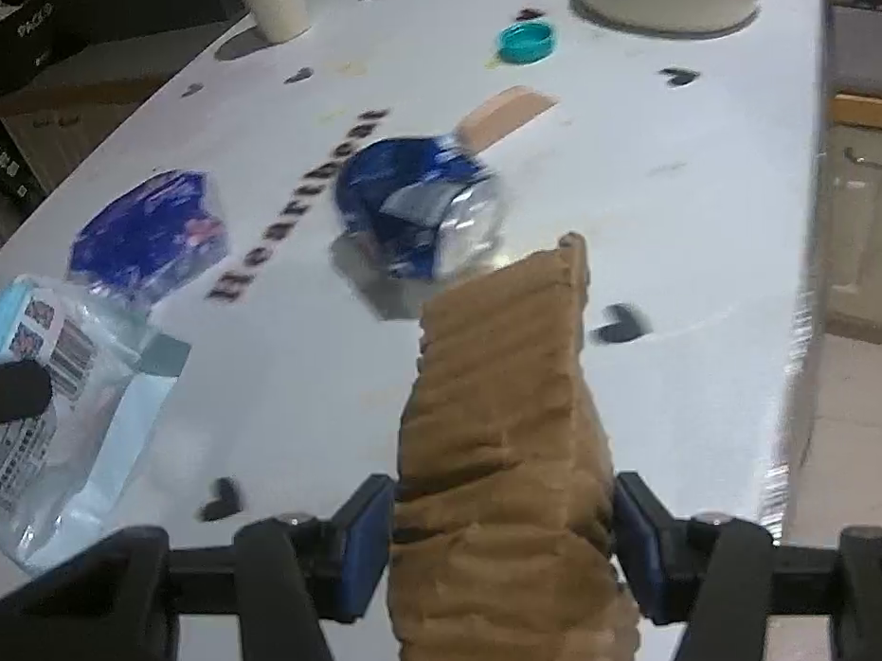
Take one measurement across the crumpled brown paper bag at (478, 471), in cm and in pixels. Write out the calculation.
Physical size ≈ 3.9 cm
Endpoints: (398, 483), (610, 453)
Size in the image = √((610 − 398)² + (483 − 453)²) = 214 px
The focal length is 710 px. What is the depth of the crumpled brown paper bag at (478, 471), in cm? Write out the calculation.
Depth = focal length × physical size / size in the image = 710 × 3.9 / 214 = 12.9 cm
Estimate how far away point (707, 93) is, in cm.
50.3
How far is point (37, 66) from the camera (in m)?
1.628
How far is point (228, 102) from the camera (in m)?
0.661
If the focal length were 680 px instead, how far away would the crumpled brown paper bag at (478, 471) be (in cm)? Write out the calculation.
Depth = focal length × physical size / size in the image = 680 × 3.9 / 214 = 12.4 cm
